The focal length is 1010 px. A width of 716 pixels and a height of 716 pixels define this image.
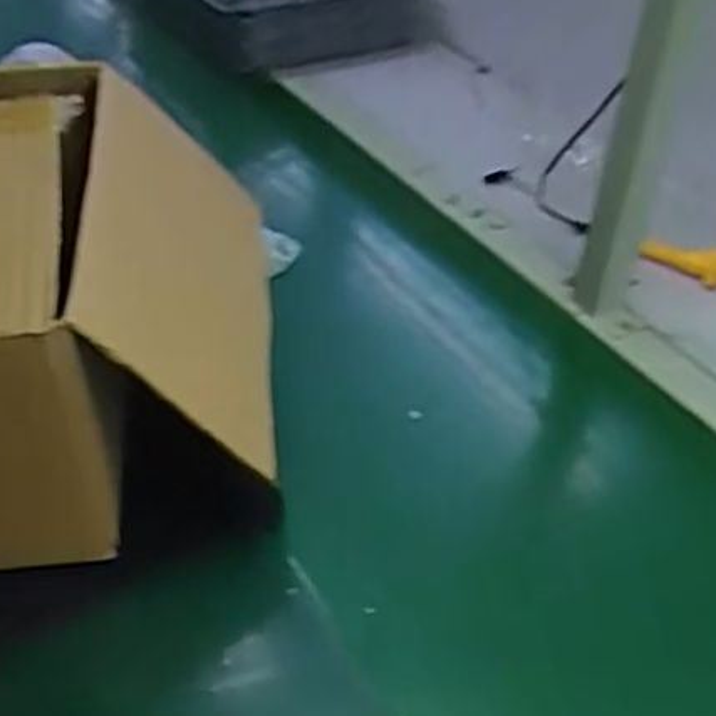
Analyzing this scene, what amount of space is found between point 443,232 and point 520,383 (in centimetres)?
20.7

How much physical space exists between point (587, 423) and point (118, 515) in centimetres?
49.2

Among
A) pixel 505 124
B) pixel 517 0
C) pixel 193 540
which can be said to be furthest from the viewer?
pixel 505 124

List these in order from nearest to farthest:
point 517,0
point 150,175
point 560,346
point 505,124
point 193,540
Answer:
point 193,540
point 150,175
point 560,346
point 517,0
point 505,124

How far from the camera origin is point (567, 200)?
3.837 feet

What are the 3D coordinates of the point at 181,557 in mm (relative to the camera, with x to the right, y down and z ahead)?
(-130, 148, 729)

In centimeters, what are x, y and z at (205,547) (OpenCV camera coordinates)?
(-11.2, 13.9, 72.6)

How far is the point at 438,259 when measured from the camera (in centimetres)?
97.9

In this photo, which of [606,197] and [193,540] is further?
[606,197]

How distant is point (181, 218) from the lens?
0.950 m

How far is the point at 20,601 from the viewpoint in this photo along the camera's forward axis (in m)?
0.715

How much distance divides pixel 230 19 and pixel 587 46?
481mm

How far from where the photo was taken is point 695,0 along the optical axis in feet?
2.972

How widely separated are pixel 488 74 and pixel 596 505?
756 millimetres

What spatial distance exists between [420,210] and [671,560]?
1.256 feet

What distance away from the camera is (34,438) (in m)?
0.626

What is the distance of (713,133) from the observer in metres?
0.995

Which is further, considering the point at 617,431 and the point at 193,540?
the point at 617,431

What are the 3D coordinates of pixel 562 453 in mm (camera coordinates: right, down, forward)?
(201, 96, 1016)

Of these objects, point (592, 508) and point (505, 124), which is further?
point (505, 124)

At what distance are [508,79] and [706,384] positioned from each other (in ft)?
2.299

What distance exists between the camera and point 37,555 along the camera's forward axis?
27.70 inches

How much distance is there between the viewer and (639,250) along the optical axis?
1053 millimetres
